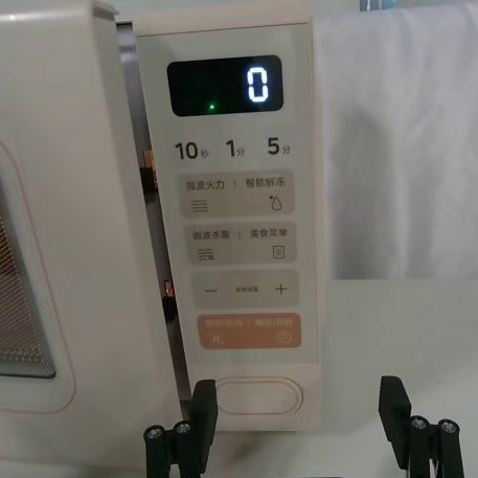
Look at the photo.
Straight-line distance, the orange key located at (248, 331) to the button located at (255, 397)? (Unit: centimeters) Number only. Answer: 4.8
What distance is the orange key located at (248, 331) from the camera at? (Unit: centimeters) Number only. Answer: 23.5
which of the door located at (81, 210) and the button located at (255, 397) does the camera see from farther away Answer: button
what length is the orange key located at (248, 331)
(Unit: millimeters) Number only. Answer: 59
